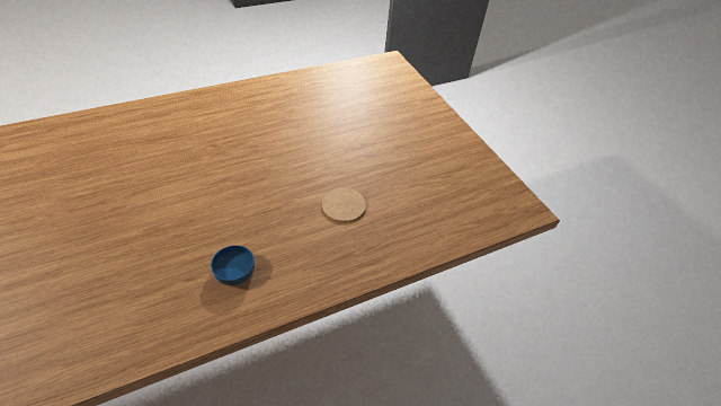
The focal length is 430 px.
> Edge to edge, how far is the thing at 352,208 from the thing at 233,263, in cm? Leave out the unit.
18.1
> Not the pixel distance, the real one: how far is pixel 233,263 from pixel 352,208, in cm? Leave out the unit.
27.3
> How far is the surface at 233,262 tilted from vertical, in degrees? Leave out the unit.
90
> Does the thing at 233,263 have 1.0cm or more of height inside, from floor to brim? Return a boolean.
True
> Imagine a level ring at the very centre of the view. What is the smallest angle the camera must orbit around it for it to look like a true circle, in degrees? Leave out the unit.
42
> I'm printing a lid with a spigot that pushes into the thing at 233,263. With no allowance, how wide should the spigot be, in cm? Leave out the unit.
7.6
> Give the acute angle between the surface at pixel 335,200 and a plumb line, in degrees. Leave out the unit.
90
